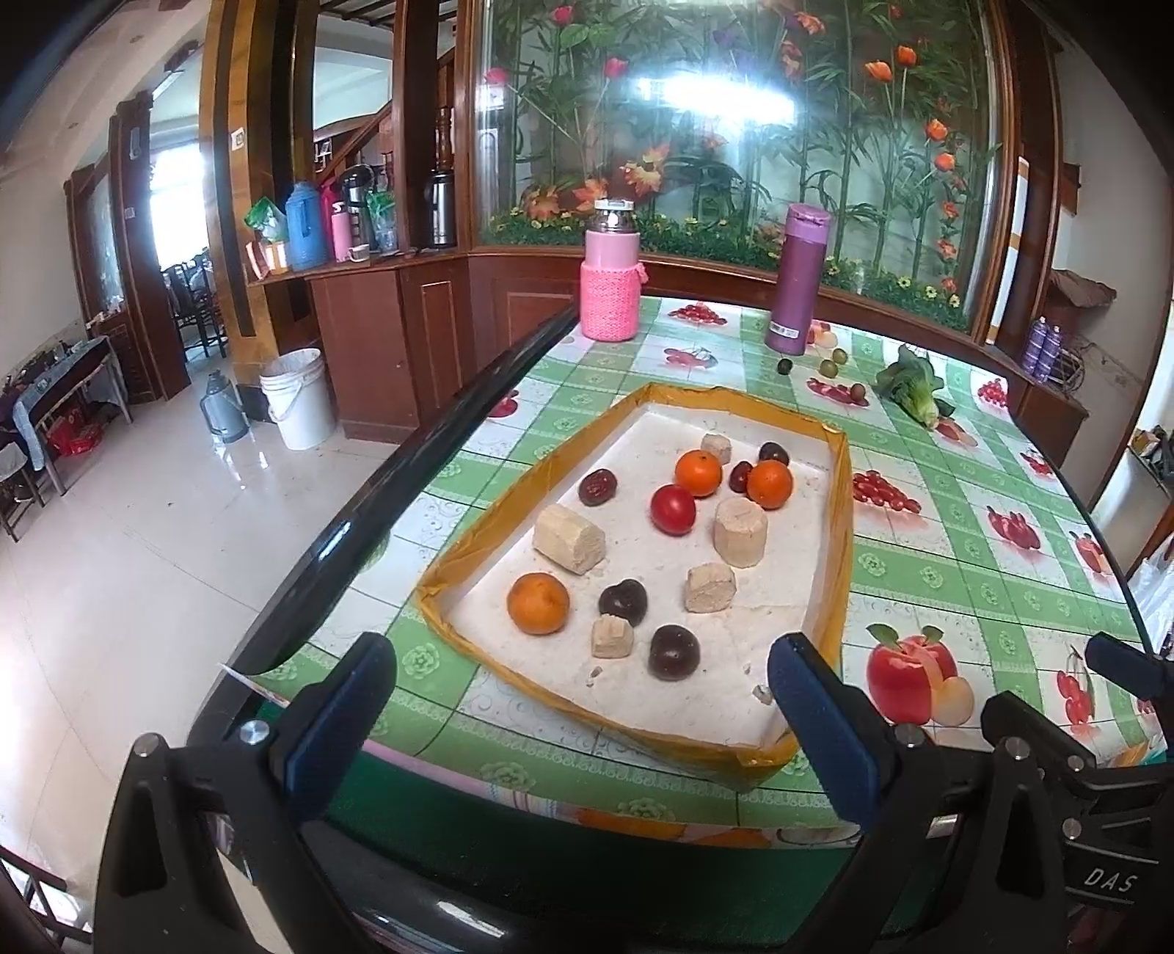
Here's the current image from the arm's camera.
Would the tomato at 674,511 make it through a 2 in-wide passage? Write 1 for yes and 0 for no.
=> 1
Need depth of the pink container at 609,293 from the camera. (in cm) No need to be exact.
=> 51 cm
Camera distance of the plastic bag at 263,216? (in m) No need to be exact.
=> 1.15 m
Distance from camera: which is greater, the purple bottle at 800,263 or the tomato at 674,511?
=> The purple bottle
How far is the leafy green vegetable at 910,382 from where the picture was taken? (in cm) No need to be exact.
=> 45 cm
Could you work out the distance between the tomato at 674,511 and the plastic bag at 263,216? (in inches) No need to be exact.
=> 76 in
